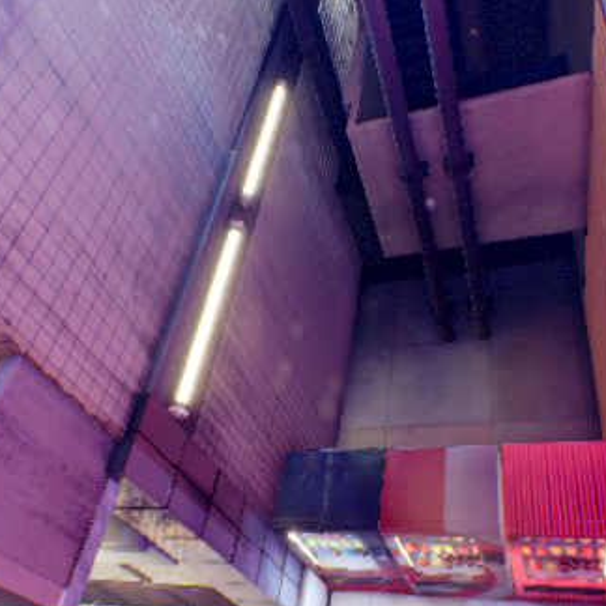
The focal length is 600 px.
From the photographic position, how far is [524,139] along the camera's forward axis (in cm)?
725

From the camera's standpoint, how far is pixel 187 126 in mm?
5739

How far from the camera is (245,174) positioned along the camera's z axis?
6784 millimetres

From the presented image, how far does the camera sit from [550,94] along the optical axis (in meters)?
6.84

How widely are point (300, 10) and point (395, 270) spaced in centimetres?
446

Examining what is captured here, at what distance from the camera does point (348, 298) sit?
10.2 m

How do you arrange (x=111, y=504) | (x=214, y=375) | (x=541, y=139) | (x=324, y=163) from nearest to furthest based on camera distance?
(x=111, y=504) < (x=214, y=375) < (x=541, y=139) < (x=324, y=163)

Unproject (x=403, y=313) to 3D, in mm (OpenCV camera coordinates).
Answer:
(1687, 241, 10148)

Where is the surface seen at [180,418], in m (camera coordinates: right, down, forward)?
(-1.00, 0.96, 4.81)

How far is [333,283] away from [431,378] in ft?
6.93

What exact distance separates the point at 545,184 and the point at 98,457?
6.21 m

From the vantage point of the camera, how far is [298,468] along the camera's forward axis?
20.5ft

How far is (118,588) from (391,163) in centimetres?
642

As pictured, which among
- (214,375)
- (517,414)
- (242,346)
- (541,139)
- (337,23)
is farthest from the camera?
(337,23)

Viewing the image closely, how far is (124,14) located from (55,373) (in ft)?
9.73

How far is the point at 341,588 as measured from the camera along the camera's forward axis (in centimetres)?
707

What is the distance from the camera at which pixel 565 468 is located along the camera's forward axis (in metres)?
5.32

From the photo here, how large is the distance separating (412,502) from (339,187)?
19.1 ft

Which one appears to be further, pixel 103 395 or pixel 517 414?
pixel 517 414

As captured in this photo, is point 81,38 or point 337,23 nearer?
point 81,38

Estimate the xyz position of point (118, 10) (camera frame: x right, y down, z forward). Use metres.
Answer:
(-1.41, -2.19, 4.95)

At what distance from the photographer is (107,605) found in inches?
318
